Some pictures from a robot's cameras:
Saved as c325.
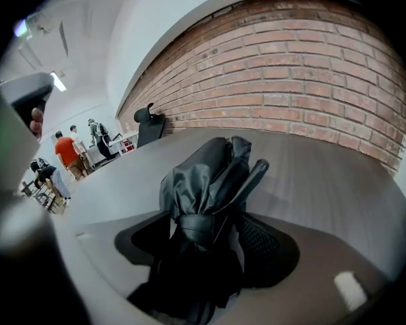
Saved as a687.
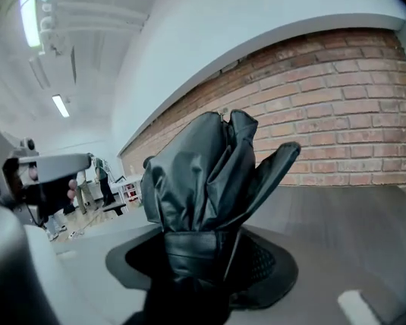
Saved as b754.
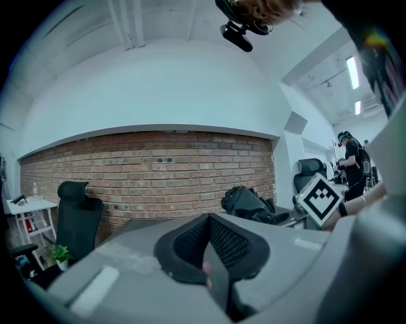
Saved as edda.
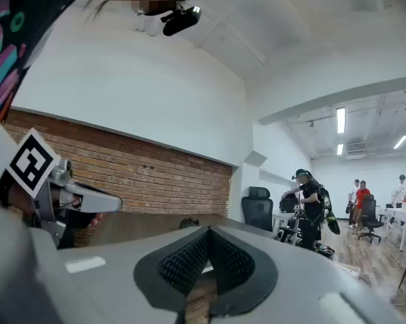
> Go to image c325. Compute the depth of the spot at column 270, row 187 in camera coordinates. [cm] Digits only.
15.7
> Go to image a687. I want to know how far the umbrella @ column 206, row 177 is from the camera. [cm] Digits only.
7.2
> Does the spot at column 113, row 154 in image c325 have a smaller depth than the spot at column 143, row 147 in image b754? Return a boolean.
false
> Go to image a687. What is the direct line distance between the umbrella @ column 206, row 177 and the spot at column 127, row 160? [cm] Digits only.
349.1
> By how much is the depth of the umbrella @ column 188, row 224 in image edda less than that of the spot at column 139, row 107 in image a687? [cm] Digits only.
45.1
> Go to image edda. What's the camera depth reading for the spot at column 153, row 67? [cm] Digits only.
105.1
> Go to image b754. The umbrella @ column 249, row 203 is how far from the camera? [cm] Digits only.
19.7
